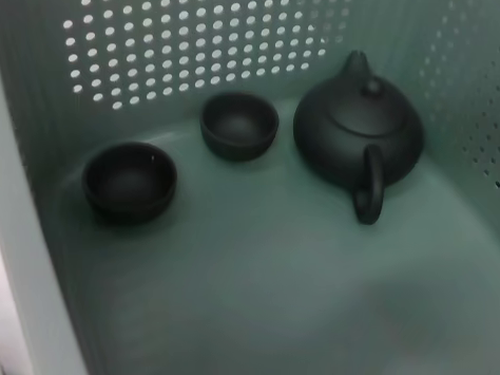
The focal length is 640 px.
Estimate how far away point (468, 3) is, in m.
0.377
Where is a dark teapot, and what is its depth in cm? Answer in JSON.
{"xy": [357, 128], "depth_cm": 39.5}
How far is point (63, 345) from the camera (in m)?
0.154
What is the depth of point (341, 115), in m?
0.399
